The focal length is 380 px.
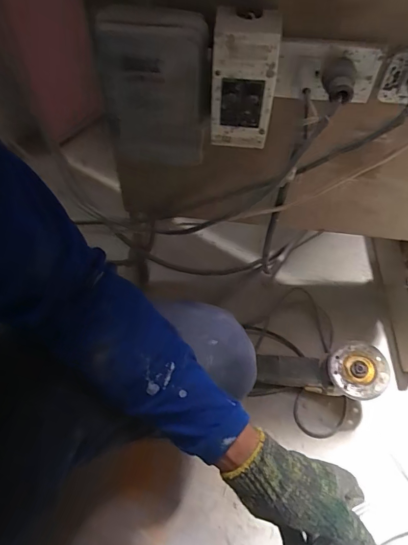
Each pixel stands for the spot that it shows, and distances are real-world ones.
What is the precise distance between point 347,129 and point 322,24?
14.2 cm

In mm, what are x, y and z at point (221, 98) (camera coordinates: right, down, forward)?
(20, -197, 434)

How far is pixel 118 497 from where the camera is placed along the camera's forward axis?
0.656 metres

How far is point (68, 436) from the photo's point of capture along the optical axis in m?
0.407

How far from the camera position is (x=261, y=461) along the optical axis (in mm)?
350

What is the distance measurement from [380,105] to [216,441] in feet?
1.465

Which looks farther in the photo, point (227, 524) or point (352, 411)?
point (352, 411)

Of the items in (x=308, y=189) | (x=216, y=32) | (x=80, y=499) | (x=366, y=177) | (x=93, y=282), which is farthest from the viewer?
(x=80, y=499)

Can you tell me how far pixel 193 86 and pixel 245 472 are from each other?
41.5 centimetres

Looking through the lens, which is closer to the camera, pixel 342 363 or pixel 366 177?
pixel 366 177

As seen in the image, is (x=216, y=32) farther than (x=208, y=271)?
No

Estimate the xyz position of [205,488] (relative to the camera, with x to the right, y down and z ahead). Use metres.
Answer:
(0.002, 0.372, 0.659)

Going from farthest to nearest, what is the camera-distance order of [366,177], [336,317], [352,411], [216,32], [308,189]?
[336,317] → [352,411] → [366,177] → [308,189] → [216,32]

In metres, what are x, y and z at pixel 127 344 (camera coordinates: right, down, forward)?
(-0.072, 0.068, 0.359)

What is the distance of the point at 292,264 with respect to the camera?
92.2 cm

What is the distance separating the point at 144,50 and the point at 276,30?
141 mm

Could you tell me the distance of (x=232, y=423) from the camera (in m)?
0.362

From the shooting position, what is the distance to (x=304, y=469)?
0.356 metres

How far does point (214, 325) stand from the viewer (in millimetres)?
473

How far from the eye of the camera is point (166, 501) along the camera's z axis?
65.2 cm

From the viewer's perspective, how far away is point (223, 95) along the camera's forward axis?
16.88 inches

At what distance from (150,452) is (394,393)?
477mm

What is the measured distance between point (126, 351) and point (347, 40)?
0.415 meters
